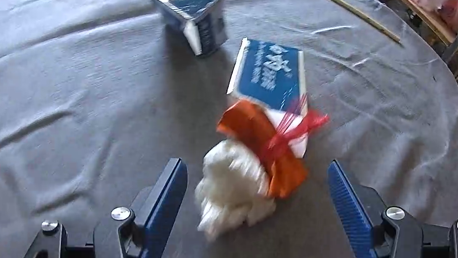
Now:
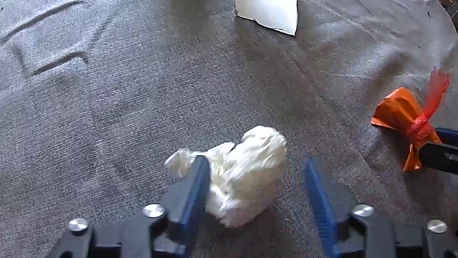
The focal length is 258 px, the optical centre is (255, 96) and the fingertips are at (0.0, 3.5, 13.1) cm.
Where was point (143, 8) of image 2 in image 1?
[145, 128]
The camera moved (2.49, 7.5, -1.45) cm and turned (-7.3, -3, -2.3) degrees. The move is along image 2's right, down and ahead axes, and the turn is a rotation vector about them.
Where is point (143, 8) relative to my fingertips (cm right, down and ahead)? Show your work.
In image 1: (145, 128)
Lens distortion: too large to triangulate
Depth by eye ~ 20.4 cm
Right of the camera ~ -10.0 cm
Down from the camera ~ -7.8 cm
From the fingertips = (right, down, depth) - fingertips = (-10.0, -7.8, 20.4) - (0.0, 3.5, 13.1) = (-10.0, -11.3, 7.3) cm
Between the fingers? no
